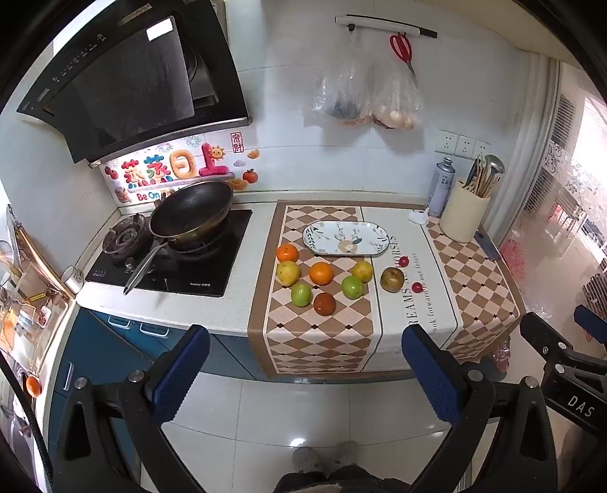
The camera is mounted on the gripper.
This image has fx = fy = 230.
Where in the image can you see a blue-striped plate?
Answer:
no blue-striped plate in view
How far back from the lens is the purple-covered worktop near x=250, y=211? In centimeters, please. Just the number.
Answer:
not in view
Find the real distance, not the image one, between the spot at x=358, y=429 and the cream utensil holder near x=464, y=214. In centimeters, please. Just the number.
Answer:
110.7
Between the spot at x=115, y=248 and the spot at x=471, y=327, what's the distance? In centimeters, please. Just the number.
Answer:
131.1
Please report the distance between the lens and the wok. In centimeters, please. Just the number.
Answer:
77.7
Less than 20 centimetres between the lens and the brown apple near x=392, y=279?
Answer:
no
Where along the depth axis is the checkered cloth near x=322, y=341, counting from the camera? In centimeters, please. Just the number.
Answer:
54.8
